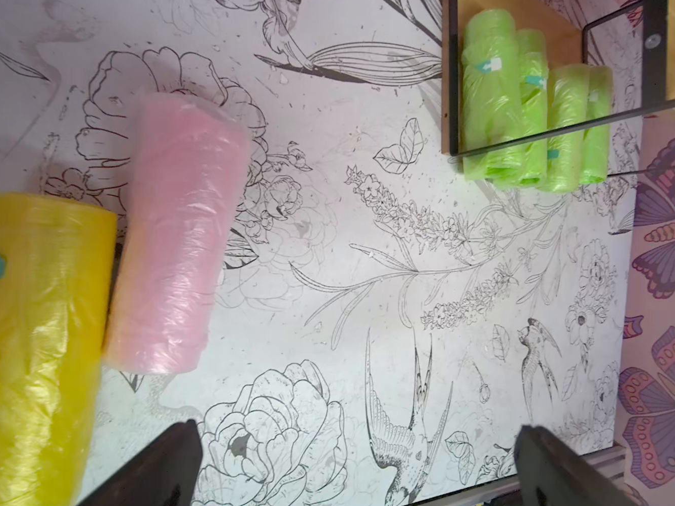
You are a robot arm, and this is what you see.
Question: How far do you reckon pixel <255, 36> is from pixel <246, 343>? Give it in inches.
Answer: 8.1 in.

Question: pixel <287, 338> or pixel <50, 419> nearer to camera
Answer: Pixel <50, 419>.

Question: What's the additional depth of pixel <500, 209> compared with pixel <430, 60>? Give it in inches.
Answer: 2.5 in.

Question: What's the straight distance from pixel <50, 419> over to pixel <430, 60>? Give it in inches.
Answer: 14.8 in.

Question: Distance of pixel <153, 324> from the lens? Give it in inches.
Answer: 7.0 in.

